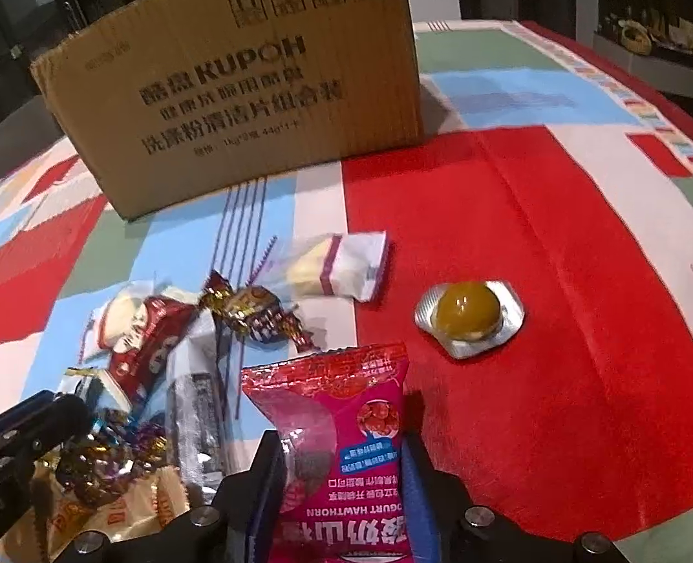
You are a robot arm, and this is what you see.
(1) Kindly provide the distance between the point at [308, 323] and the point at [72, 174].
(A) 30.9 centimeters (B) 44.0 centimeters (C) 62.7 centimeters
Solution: B
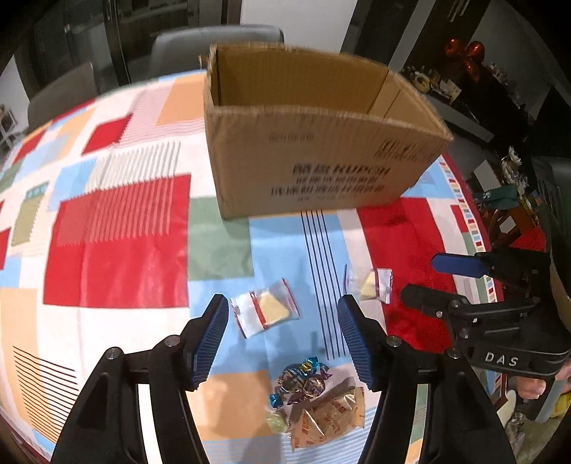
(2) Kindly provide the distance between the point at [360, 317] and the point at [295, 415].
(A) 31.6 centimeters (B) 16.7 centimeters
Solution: B
